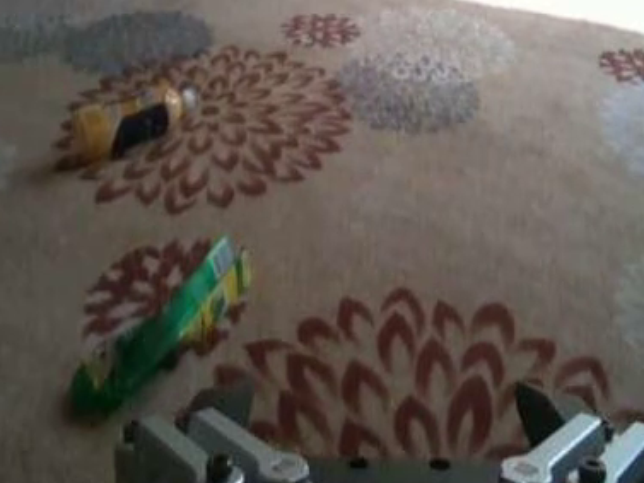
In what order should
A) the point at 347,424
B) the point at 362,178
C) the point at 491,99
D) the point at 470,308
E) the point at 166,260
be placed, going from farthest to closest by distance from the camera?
the point at 491,99, the point at 362,178, the point at 166,260, the point at 470,308, the point at 347,424

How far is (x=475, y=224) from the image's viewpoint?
33.38 inches

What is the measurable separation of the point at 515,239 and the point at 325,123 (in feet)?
1.382

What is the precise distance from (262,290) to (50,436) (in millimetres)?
272

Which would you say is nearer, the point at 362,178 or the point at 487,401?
the point at 487,401

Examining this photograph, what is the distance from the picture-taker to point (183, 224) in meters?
0.860

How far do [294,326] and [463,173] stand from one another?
407mm

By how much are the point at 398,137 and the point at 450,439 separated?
21.58 inches

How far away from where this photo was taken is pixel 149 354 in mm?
628

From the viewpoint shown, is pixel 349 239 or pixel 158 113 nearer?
pixel 349 239

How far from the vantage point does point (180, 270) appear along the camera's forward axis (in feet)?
2.571

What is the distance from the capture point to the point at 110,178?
0.949m

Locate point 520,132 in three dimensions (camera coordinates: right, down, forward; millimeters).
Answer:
(387, -160, 1052)

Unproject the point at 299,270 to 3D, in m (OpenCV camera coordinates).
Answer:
(-0.029, 0.030, 0.779)

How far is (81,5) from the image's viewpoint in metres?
1.574

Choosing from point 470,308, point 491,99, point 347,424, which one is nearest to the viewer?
point 347,424

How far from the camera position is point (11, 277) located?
779mm

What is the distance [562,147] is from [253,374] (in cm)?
68.4

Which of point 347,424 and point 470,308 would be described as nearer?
point 347,424

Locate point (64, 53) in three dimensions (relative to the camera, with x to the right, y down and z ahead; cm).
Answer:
(-60.4, -33.3, 133.2)

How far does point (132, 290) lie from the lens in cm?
75.6

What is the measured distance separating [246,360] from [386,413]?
17.4cm

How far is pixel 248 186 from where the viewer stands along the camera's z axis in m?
0.928
